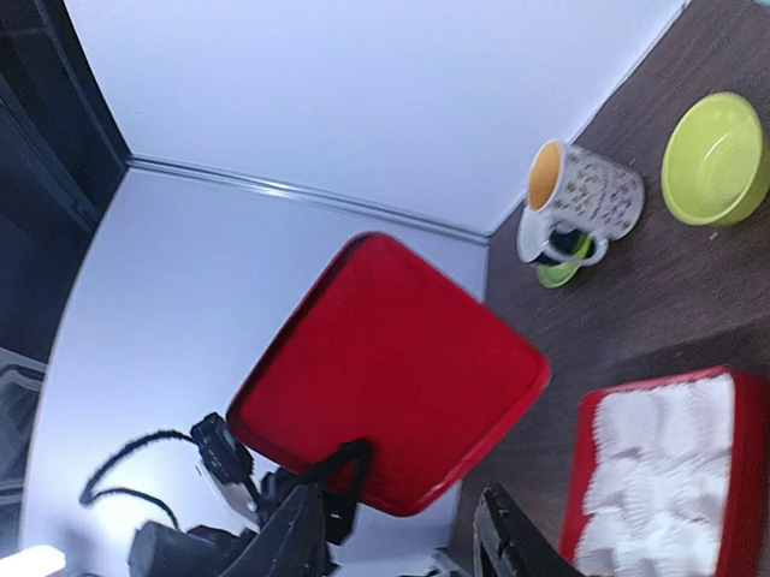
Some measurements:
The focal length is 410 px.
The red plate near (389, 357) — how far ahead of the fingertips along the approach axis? 18.1 cm
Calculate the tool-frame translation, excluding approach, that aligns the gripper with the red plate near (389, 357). 0.4 cm to the left, 7.6 cm down
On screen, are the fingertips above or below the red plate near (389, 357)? below
